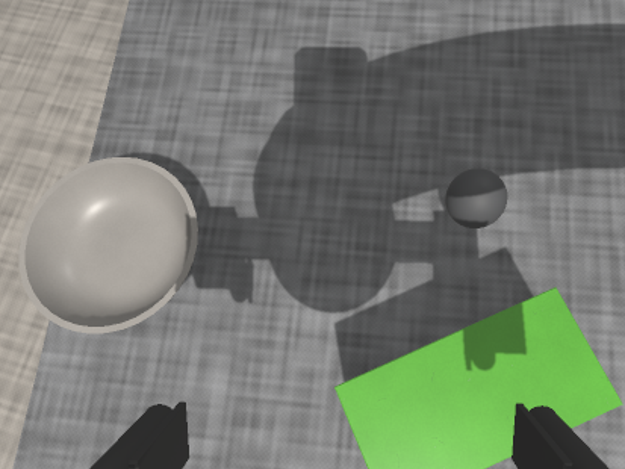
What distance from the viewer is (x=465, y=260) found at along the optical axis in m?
0.197

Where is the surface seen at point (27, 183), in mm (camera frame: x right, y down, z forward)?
(-154, -26, 247)

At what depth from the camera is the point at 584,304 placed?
18.2cm

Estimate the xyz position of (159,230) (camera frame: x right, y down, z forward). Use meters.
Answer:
(-0.077, -0.001, 0.221)

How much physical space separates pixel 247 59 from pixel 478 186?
0.152 metres

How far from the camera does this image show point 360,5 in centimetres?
25.2

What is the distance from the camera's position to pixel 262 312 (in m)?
0.204

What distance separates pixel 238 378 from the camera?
19.6 cm

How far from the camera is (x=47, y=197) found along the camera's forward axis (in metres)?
0.216

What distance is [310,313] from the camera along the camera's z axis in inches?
7.89

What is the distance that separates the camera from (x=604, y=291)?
7.19 inches

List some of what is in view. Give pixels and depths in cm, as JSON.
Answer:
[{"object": "ball", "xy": [475, 198], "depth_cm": 17.9}, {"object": "block", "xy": [471, 397], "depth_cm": 13.7}, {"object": "bowl", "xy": [108, 245], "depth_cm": 22.3}]
